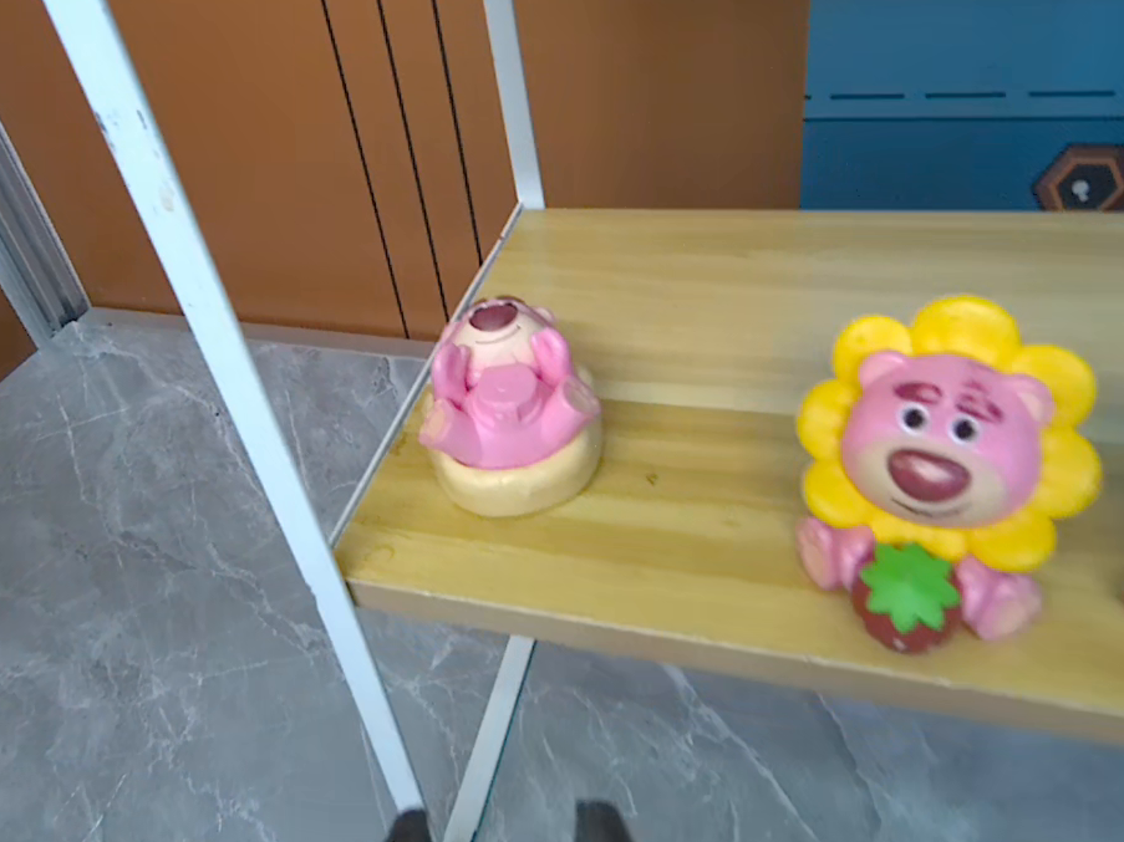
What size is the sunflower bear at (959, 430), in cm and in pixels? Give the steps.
Actual size ≈ 6.6 cm
Endpoints: (863, 622), (1014, 322)
Size in pixels = √((1014 − 863)² + (622 − 322)²) = 336 px
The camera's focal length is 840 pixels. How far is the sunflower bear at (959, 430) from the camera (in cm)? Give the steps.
Distance = focal length × actual size ÷ size in pixels = 840 × 6.6 ÷ 336 = 16.5 cm
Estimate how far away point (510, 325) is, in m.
0.240
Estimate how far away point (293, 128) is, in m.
0.565
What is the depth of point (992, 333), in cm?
17.4
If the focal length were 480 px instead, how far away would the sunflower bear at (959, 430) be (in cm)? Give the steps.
Distance = focal length × actual size ÷ size in pixels = 480 × 6.6 ÷ 336 = 9.4 cm
